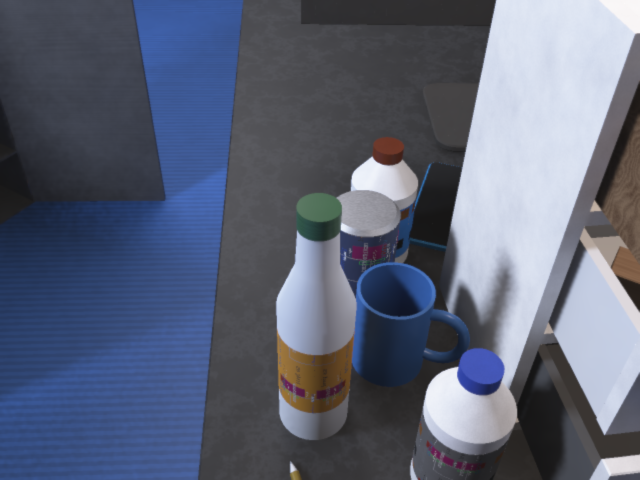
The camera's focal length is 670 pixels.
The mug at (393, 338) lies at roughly 570 mm from the camera.
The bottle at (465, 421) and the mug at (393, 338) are 122 mm apart.
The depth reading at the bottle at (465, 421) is 461 mm.
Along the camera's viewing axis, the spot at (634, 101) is 378 mm out.
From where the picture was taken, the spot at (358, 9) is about 847 mm away.
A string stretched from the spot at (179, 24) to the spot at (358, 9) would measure 1926 mm.
